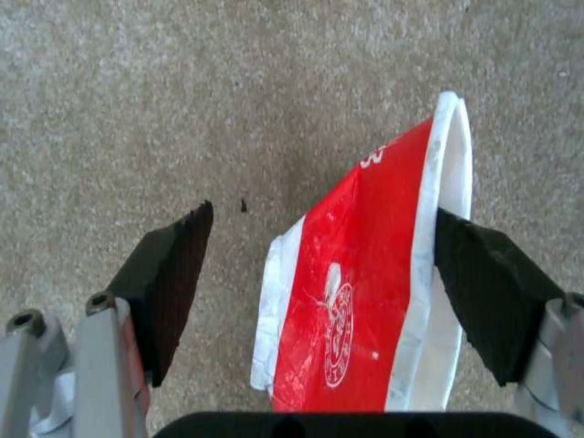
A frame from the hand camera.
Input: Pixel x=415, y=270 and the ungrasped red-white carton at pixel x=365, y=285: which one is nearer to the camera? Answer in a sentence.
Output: Pixel x=415, y=270 is nearer the lens.
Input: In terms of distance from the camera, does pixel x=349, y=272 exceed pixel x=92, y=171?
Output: no
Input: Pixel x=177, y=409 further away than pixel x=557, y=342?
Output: yes
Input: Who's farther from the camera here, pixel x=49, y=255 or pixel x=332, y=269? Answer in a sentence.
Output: Pixel x=49, y=255 lies farther out.
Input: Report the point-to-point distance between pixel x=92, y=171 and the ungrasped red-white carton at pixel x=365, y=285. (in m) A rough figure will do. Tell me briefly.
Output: Best guess: 0.17 meters.
